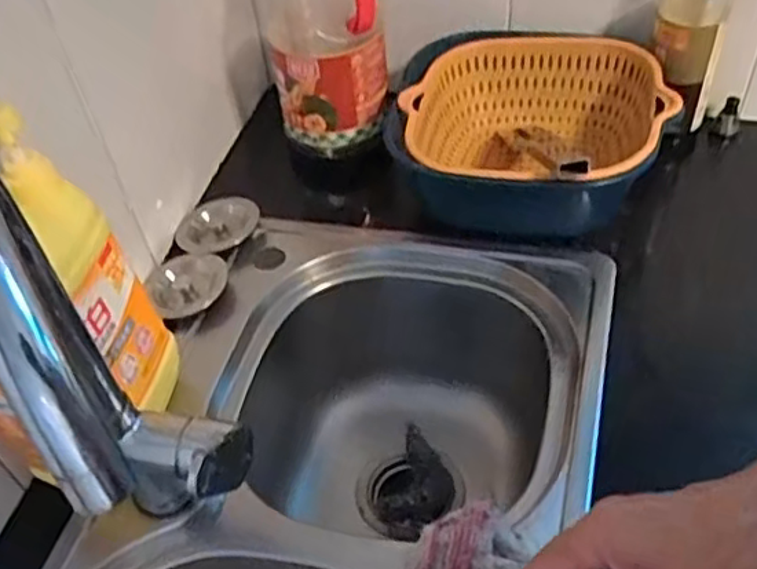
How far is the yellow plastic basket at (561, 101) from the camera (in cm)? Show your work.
Opposite edges: (397, 103), (682, 108)
Real size ≈ 28.0 cm
Size in pixels = √((682 − 397)² + (108 − 103)²) = 285 px
Focal length ≈ 770 px
Depth = focal length × real size ÷ size in pixels = 770 × 28.0 ÷ 285 = 75.6 cm
